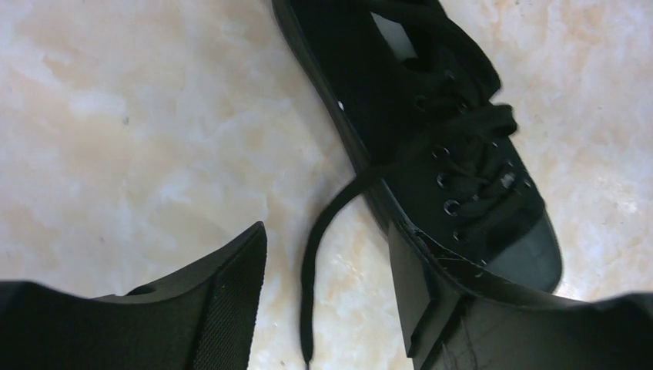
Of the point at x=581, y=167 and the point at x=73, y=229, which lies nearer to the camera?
The point at x=73, y=229.
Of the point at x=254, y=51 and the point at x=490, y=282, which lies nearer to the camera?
The point at x=490, y=282.
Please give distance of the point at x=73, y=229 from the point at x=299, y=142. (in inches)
5.0 in.
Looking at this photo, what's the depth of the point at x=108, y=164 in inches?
6.8 in.
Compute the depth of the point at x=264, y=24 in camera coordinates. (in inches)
7.5 in.
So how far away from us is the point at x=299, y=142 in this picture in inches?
7.8 in.
